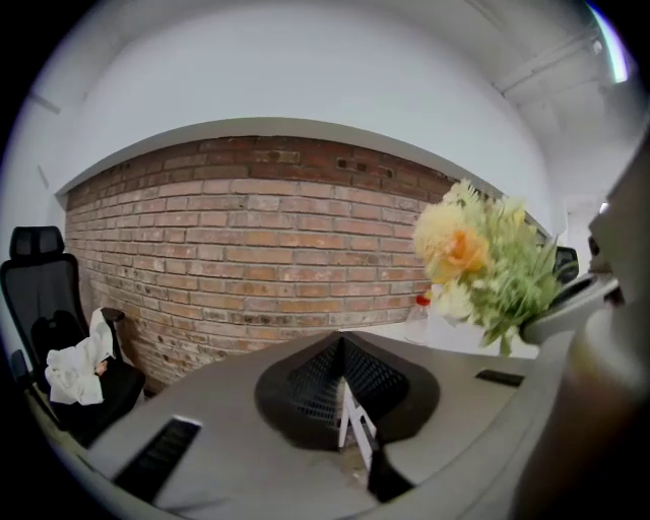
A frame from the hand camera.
Range to the point at (x=317, y=296)? (Unit: millimetres) Format: JSON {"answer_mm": 517}
Estimate the distance between the camera and the point at (x=301, y=180). (Unit: millimetres) Format: JSON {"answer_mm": 472}
Tell me the distance between the camera and the point at (x=433, y=161). (Unit: millimetres) Format: JSON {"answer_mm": 461}
How far away from the viewer does the point at (x=243, y=305) sit? (Unit: millimetres) Format: JSON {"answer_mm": 473}
